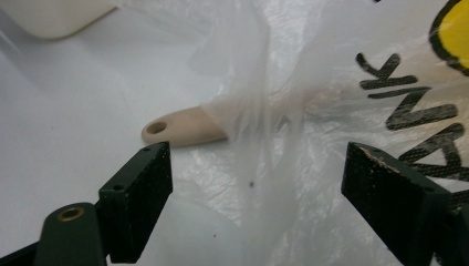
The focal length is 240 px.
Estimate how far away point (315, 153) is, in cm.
14.0
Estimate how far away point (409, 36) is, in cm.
17.6
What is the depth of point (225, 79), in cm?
17.5
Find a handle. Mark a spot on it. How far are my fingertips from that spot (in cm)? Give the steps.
Where the fingertips would meet: at (253, 147), depth: about 11.2 cm
Handle: at (183, 129), depth: about 14.4 cm
Ahead = object depth - fingertip depth = 14.4 - 11.2 = 3.2 cm
Right of the fingertips: about -3.9 cm
Down from the fingertips: about -0.9 cm
Straight-line distance = sqrt(ahead^2 + right^2 + down^2) = sqrt(3.2^2 + (-3.9)^2 + (-0.9)^2) = 5.1 cm
